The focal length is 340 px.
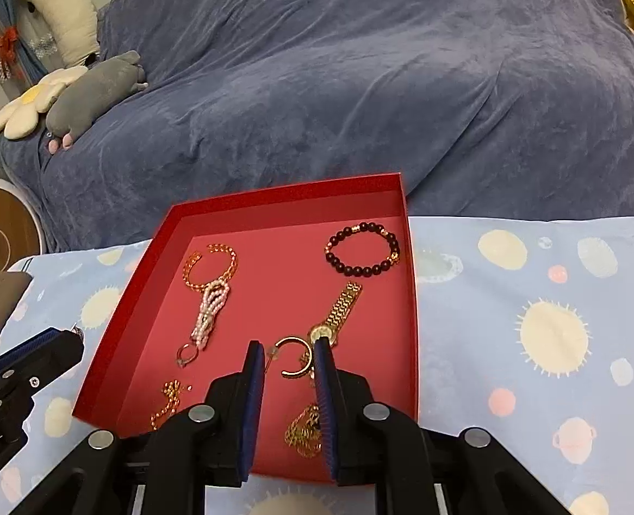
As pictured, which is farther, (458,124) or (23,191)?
(23,191)

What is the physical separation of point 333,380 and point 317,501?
0.442 ft

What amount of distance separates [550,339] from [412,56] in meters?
0.65

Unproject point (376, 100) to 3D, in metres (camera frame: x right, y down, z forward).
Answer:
(0.124, -0.313, 0.615)

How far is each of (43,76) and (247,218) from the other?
1.68m

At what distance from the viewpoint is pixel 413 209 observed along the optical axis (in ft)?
2.33

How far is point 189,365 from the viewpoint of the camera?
0.833ft

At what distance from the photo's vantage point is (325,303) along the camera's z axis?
0.27 meters

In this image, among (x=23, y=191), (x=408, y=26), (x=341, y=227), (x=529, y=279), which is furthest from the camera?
(x=23, y=191)

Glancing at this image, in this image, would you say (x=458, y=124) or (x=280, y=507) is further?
(x=458, y=124)

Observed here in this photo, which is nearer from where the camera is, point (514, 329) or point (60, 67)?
point (514, 329)

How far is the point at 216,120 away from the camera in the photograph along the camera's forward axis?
697mm

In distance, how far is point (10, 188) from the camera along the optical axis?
0.80 meters

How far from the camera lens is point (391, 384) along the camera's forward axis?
0.21m

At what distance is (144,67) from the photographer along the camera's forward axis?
1061 millimetres

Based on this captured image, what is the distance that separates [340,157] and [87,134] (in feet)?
2.69

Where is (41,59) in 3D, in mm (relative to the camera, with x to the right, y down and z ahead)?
(-1411, -1068, 1064)

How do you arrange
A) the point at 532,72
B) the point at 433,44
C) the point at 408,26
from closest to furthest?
the point at 532,72, the point at 433,44, the point at 408,26

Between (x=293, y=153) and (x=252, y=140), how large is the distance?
99 mm

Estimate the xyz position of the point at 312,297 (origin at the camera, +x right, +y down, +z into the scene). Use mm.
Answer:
(-3, 33, 276)

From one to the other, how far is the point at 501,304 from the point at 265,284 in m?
0.20

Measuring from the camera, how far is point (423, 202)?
700 millimetres

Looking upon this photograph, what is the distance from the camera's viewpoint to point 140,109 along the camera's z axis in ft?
2.71
